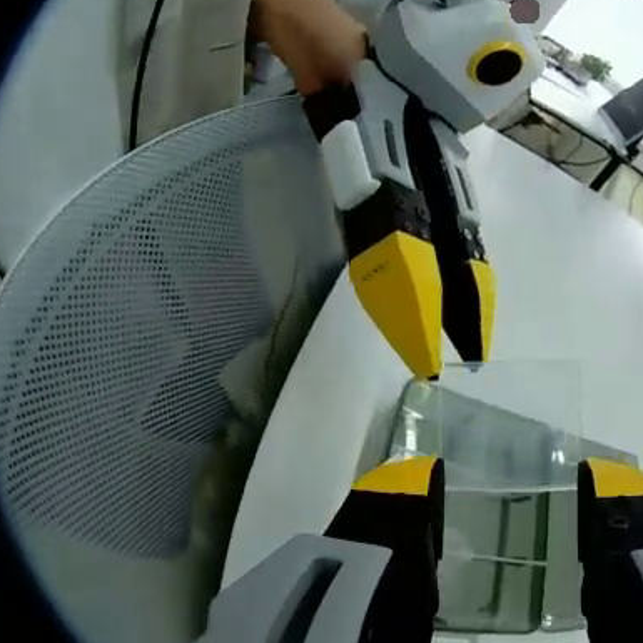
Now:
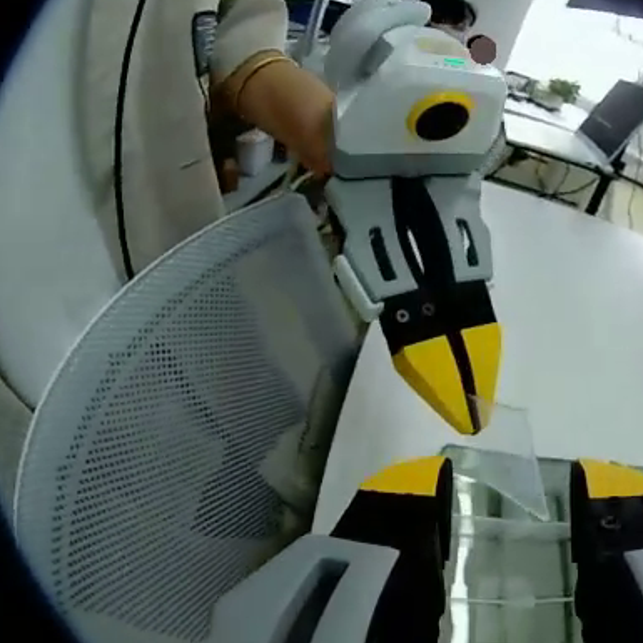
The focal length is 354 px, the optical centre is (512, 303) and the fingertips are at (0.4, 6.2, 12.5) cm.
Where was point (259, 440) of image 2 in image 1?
[224, 346]
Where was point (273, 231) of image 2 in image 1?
[285, 132]
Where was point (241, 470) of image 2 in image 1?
[201, 374]
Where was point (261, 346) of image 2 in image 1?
[245, 243]
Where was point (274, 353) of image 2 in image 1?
[256, 255]
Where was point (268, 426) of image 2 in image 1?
[235, 333]
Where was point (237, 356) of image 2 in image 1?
[221, 248]
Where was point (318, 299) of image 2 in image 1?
[310, 212]
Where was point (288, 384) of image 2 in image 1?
[262, 293]
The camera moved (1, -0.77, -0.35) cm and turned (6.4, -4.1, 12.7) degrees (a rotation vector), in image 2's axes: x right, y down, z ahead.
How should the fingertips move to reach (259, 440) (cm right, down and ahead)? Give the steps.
Same point in image 1: (224, 346)
Lens distortion: too large to triangulate
Depth by eye ≈ 18.7 cm
Right of the camera ≈ -17.7 cm
Down from the camera ≈ 9.6 cm
From the fingertips = (right, down, depth) - fingertips = (-17.7, 9.6, 18.7) - (0.4, 6.2, 12.5) = (-18.1, 3.4, 6.2) cm
Between the fingers? no
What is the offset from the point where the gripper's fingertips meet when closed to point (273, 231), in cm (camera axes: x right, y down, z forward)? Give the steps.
Same point in image 1: (285, 132)
Lens distortion: too large to triangulate
Depth by eye ≈ 20.2 cm
Right of the camera ≈ -16.7 cm
Down from the camera ≈ -5.0 cm
From the fingertips = (right, down, depth) - fingertips = (-16.7, -5.0, 20.2) - (0.4, 6.2, 12.5) = (-17.1, -11.2, 7.7) cm
Between the fingers? no
